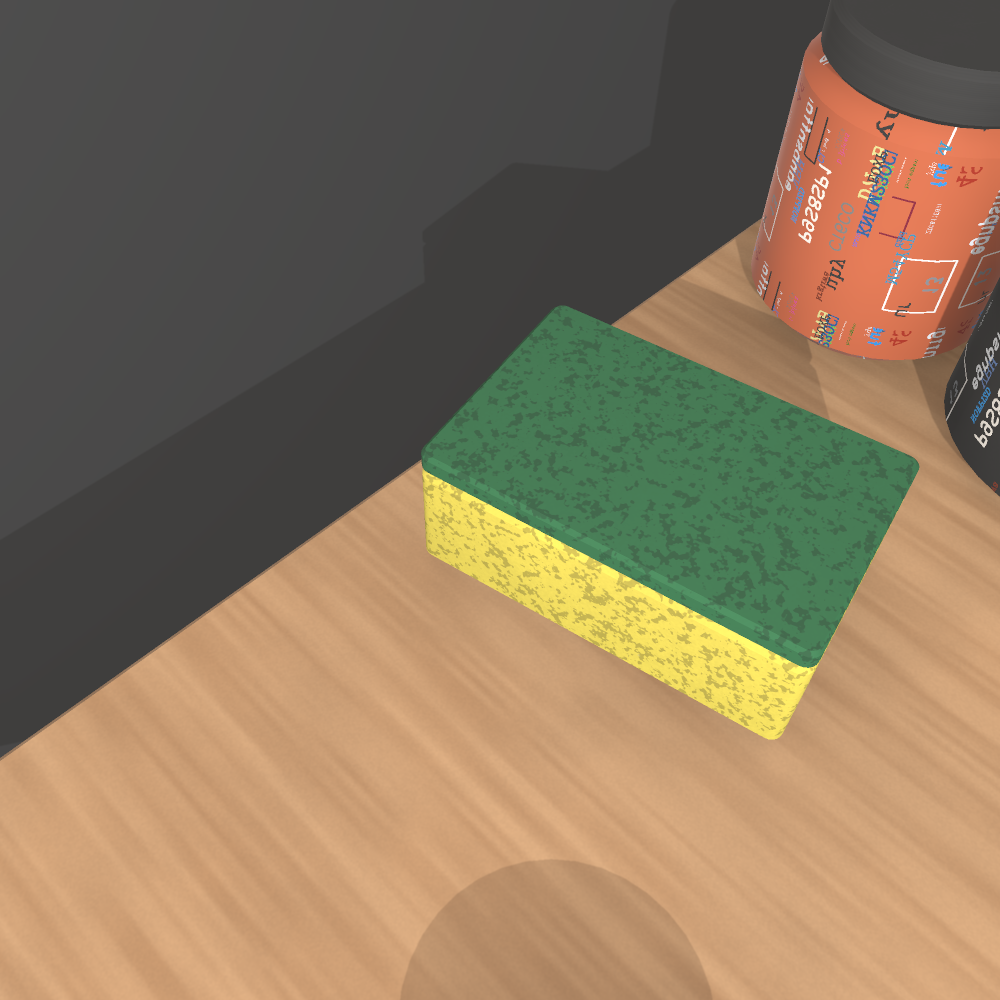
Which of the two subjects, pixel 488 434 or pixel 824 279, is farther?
pixel 824 279

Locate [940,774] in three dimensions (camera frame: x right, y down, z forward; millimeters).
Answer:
(100, 62, 240)

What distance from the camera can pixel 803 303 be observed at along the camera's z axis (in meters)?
0.32

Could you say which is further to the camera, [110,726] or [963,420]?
[963,420]

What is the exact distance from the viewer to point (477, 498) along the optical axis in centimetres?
24.2

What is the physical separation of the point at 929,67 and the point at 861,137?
2.3cm

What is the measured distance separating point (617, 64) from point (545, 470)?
0.984 feet

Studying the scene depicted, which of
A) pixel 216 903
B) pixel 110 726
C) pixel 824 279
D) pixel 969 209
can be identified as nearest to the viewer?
pixel 216 903

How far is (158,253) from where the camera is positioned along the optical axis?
13.71 inches

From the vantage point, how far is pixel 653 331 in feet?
1.08

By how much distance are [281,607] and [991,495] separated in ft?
0.64

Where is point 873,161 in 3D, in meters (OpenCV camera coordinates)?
(0.096, -0.087, 0.272)

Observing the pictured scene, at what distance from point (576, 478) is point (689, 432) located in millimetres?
31

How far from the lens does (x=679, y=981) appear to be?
0.21 m

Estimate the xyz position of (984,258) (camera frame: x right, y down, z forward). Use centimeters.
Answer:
(13.3, -6.6, 29.0)

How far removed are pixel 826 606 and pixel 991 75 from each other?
13.5 cm

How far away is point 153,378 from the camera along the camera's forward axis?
37.8cm

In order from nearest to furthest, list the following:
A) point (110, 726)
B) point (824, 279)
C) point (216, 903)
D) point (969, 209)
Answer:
point (216, 903)
point (110, 726)
point (969, 209)
point (824, 279)

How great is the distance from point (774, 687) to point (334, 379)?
10.94 inches

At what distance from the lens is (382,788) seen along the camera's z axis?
9.24 inches

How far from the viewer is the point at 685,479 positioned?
0.24 metres

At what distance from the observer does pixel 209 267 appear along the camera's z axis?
14.47 inches
